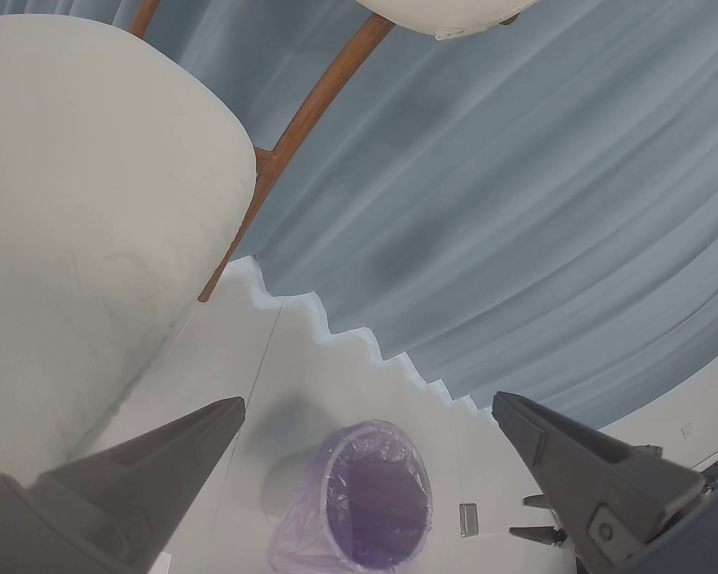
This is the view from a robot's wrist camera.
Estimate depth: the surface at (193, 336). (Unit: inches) About 19.6 in from the camera.
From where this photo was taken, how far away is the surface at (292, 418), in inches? It's roughly 22.2 in from the lens.
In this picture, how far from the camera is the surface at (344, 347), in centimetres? 79.1 cm, roughly.
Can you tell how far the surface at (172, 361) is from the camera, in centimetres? Its depth is about 44.2 cm.
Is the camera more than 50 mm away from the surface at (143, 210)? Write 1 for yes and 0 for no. 1
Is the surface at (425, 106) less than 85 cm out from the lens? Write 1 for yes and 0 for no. 1
